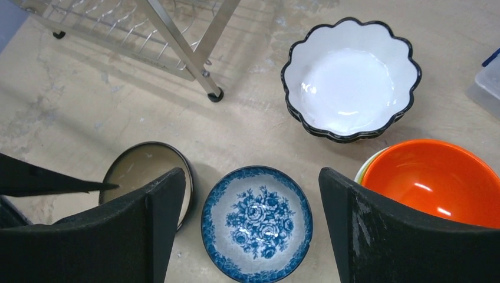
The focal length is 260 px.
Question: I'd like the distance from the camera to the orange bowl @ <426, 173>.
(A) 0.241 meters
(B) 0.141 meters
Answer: A

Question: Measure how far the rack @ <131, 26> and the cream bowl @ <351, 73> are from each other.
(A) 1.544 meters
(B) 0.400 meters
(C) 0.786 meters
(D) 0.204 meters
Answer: B

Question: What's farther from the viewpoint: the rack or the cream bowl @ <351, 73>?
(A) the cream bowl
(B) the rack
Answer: B

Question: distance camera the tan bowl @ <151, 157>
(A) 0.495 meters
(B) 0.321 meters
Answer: B

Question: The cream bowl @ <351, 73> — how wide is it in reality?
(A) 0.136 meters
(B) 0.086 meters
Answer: A

